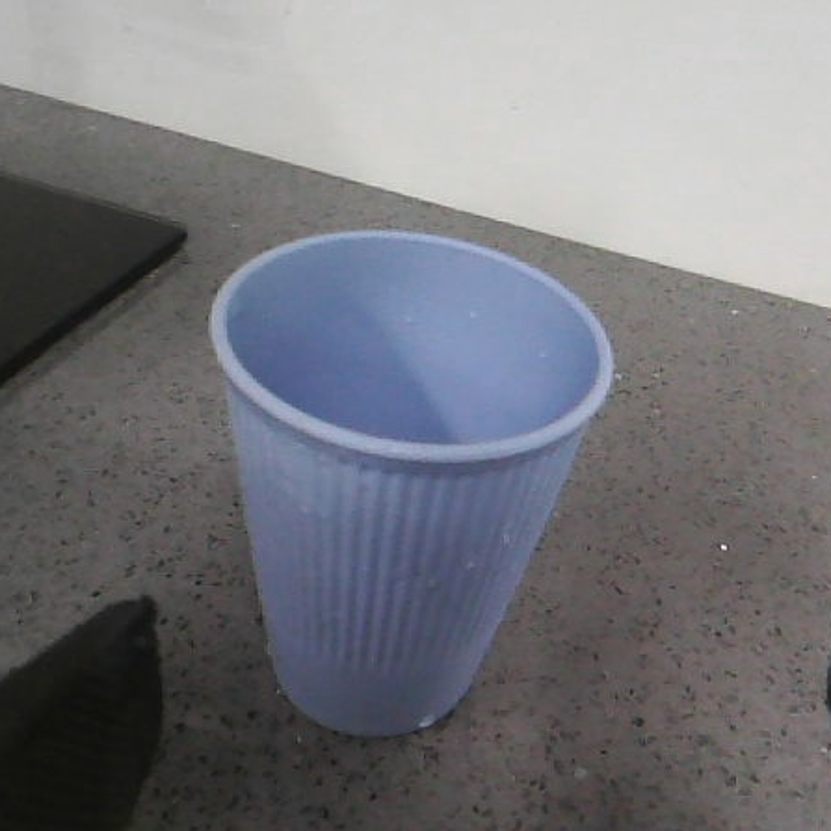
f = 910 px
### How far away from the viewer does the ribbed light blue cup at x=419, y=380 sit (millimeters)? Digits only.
238

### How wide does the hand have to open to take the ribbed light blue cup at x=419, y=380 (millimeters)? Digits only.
72

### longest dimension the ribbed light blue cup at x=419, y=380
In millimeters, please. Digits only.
113

